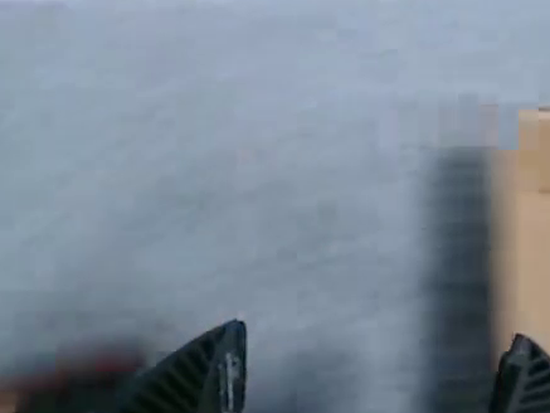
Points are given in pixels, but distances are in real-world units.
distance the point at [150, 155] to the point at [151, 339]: 11 cm
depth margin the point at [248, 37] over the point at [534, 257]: 14 cm
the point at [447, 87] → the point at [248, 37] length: 13 cm
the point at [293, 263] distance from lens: 24 cm
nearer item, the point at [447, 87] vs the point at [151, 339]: the point at [151, 339]
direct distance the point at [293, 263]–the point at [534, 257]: 10 cm
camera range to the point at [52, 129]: 33 cm
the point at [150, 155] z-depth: 30 cm
